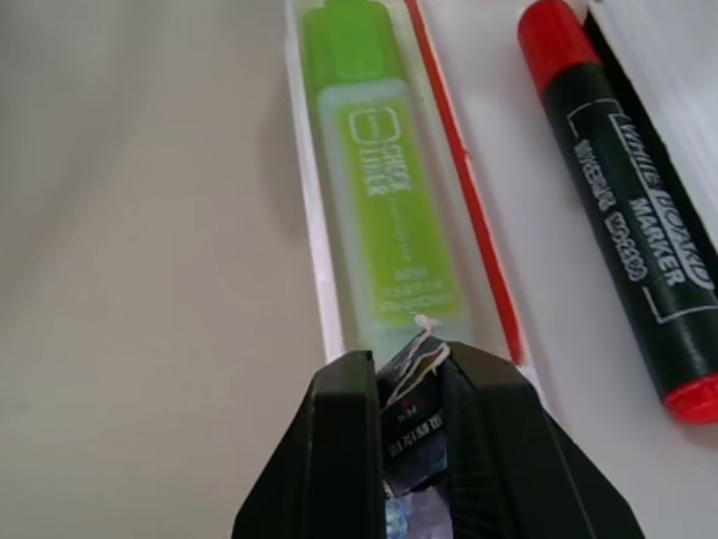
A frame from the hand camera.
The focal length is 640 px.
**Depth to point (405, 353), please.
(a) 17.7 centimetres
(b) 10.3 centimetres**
(b)

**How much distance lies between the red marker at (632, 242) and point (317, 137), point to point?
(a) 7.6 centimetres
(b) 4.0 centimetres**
(a)

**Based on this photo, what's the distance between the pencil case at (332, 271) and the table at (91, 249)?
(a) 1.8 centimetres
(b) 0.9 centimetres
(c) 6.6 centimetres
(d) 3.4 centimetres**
(c)

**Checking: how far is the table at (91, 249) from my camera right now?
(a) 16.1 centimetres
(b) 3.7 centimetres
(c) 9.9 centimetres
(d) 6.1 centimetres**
(a)

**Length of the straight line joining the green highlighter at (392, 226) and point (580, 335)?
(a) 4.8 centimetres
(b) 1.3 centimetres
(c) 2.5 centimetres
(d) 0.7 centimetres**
(a)

